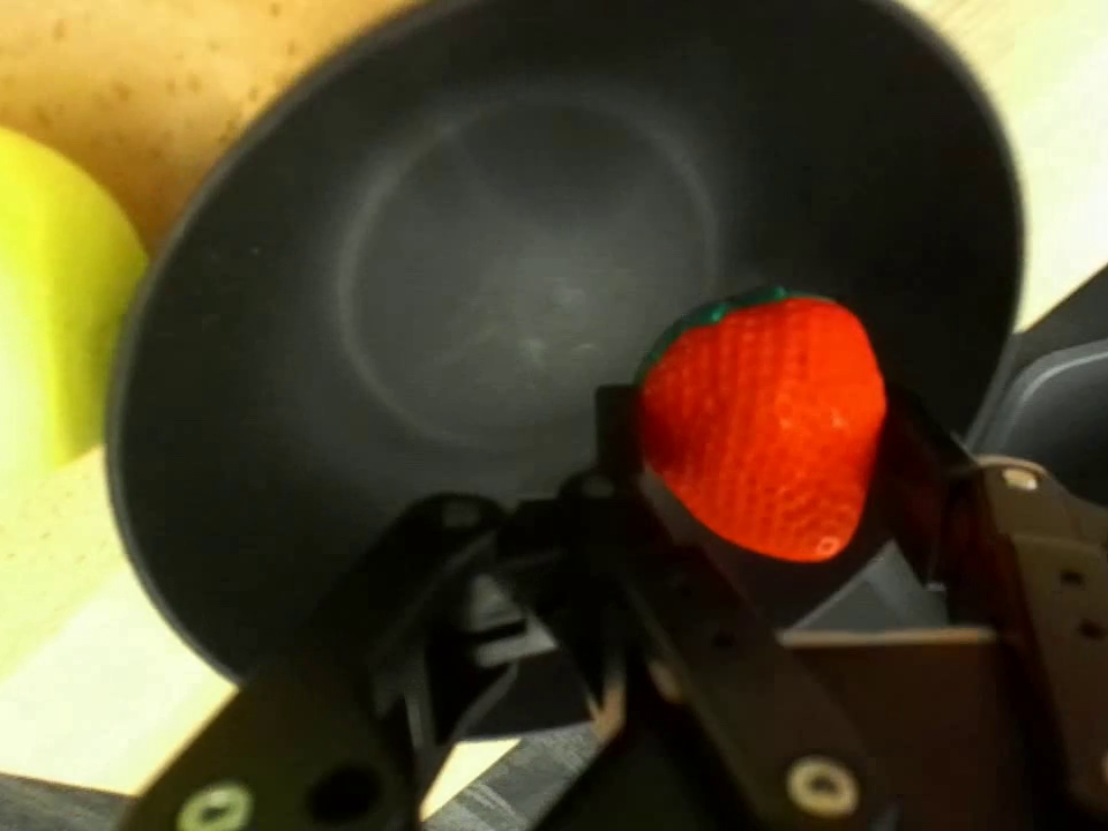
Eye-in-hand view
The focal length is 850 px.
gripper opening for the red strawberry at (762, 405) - 0.04m
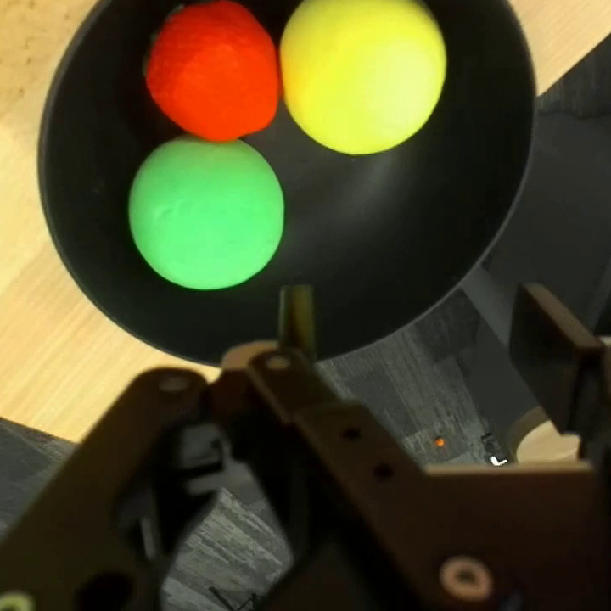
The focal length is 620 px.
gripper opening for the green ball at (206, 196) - 0.06m
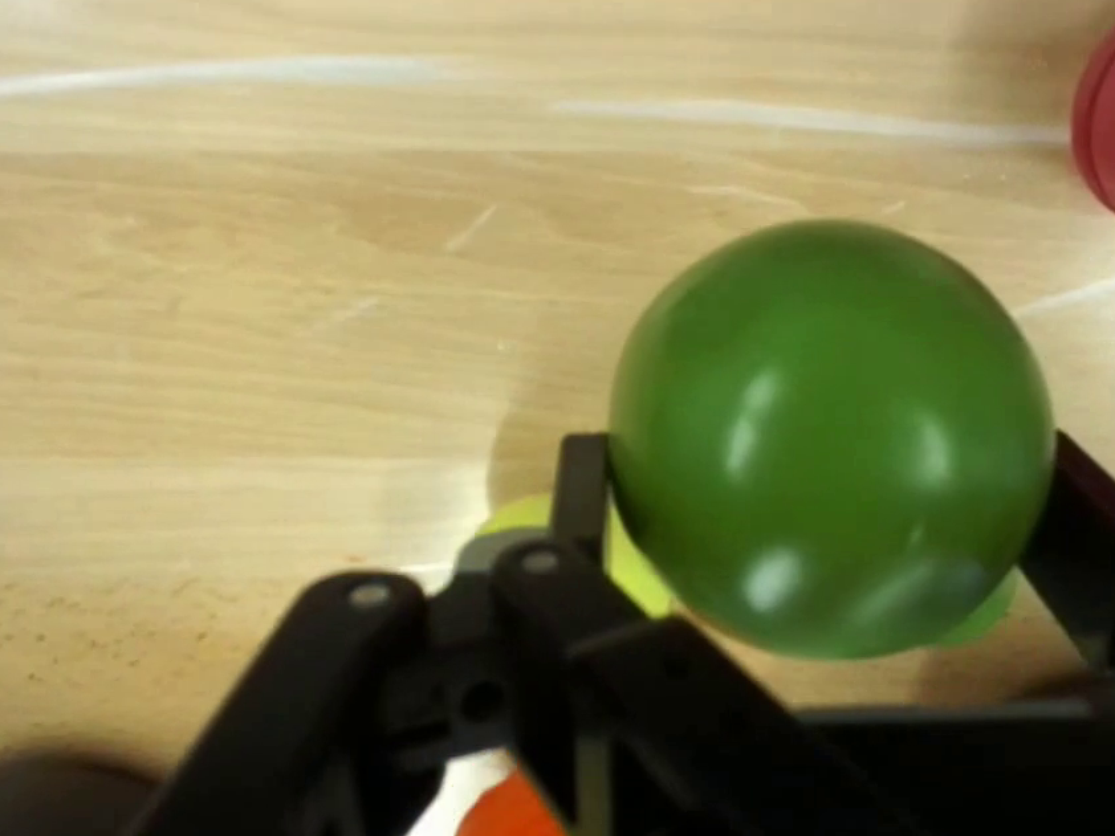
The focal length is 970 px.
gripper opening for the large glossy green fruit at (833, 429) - 0.06m
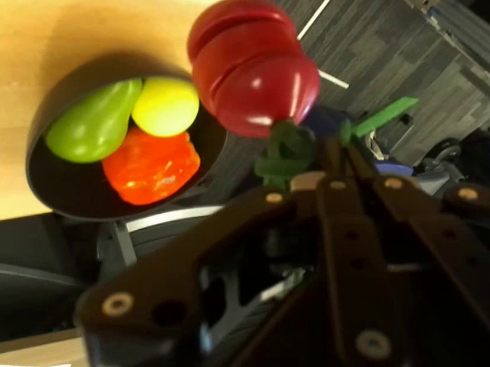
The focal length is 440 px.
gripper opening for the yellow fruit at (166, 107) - 0.05m
